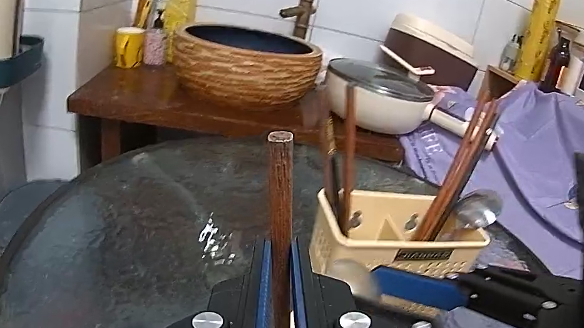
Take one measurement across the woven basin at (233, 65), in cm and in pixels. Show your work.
True size ≈ 33.7 cm
Edge pixels: (174, 57), (316, 77)
Size in pixels = √((316 − 174)² + (77 − 57)²) = 143 px
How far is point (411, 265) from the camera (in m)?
0.273
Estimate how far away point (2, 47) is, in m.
0.558
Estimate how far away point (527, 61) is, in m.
1.103
